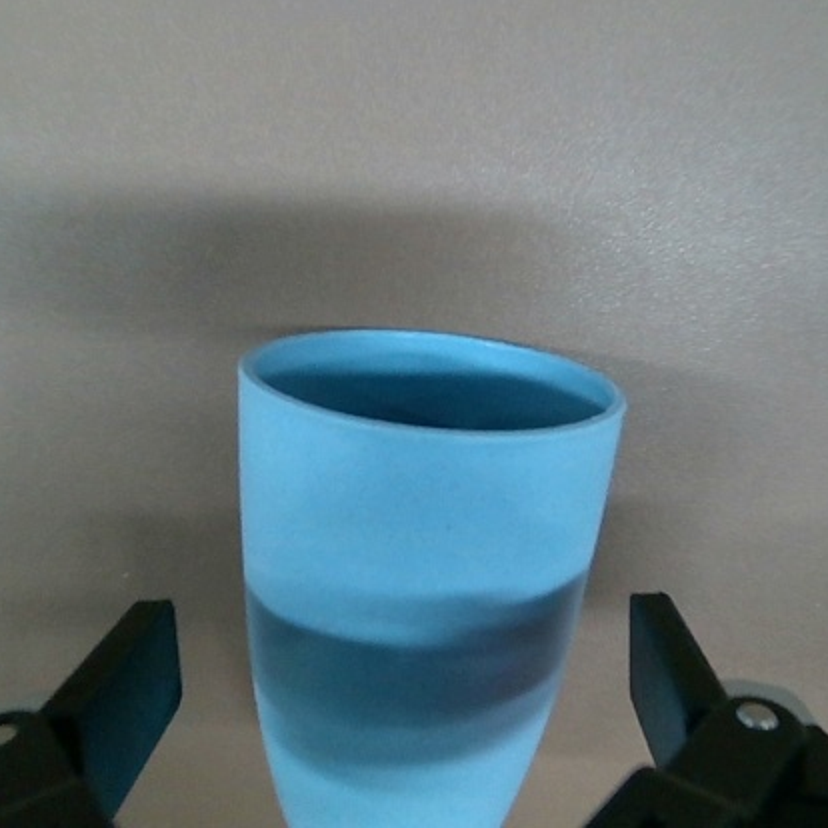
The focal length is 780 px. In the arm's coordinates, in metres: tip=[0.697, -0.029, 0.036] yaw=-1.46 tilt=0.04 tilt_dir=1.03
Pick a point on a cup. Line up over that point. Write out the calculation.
Cup: at (425, 569)
Going straight down, the gripper lands at: (408, 632)
Offset right in the picture: about 0.006 m
Offset up in the picture: about 0.023 m
Picture right, in the arm's axes = (cos(yaw), sin(yaw)) = (cos(-1.46), sin(-1.46)) = (0.111, -0.994)
Picture up, in the arm's axes = (-sin(yaw), cos(yaw)) = (0.994, 0.111)
Move = offset right * picture right + offset up * picture up = 0.006 * (0.111, -0.994) + 0.023 * (0.994, 0.111) = (0.024, -0.003) m
Goal = tip + move = (0.697, -0.029) + (0.024, -0.003) = (0.721, -0.032) m
Length of the move = sqrt(0.024^2 + (-0.003)^2) = 0.024 m
Lined up before moving (within 0.02 m)? 0.024 >= 0.02, so no
